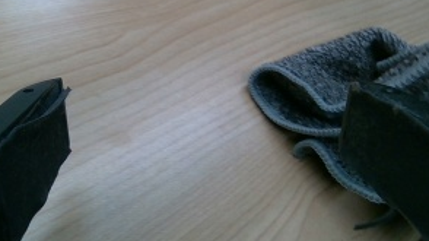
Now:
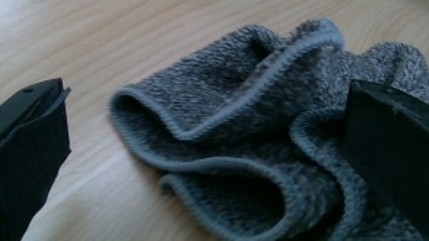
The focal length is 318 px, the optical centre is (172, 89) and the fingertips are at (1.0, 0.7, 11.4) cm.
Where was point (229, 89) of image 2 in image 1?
[346, 81]
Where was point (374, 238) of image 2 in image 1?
out of view
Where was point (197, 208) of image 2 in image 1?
[335, 168]
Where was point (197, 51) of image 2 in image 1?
[321, 45]
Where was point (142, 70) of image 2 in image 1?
[267, 56]
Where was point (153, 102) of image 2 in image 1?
[299, 79]
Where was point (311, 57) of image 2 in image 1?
out of view
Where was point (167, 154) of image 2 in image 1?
[304, 123]
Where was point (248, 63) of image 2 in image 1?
[366, 61]
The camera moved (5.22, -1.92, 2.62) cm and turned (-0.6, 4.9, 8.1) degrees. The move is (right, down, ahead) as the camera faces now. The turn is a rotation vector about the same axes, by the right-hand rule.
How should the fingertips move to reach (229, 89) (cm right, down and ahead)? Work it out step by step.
In image 1: (346, 81)
Lens distortion: small
Corrected for the turn = (346, 81) rotated by (0.6, -4.9, -8.1) degrees = (309, 56)
Disparity in x = 309 − 229 = 80 px
Pixels from centre = 309 − 172 = 137 px
Depth = (focal length × move right − pixels from centre × move ahead) ÷ disparity = (318 × 5.22 − 137 × 2.62) ÷ 80 = (1659.96 − 358.94) ÷ 80 = 1301.02 ÷ 80 = 16.3 cm
Right of the camera = (x − centre x) × depth ÷ focal length = (229 − 172) × 16.3 ÷ 318 = 2.9 cm
Down from the camera = (y − centre y) × depth ÷ focal length = (89 − 89) × 16.3 ÷ 318 = 0.0 cm
Offset = (right, down, depth) − fingertips = (2.9, 0.0, 16.3) − (1.0, 0.7, 11.4) = (1.9, -0.7, 4.9) cm
Between the fingers? no
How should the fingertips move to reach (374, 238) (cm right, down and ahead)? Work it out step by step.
In image 1: out of view, so can't triangulate
Depth ≈ 10.8 cm
Right of the camera = (x − centre x) × depth ÷ focal length = (374 − 172) × 10.8 ÷ 318 = 6.9 cm
Down from the camera = (y − centre y) × depth ÷ focal length = (238 − 89) × 10.8 ÷ 318 = 5.1 cm
Offset = (right, down, depth) − fingertips = (6.9, 5.1, 10.8) − (1.0, 0.7, 11.4) = (5.9, 4.4, -0.6) cm
Between the fingers? no
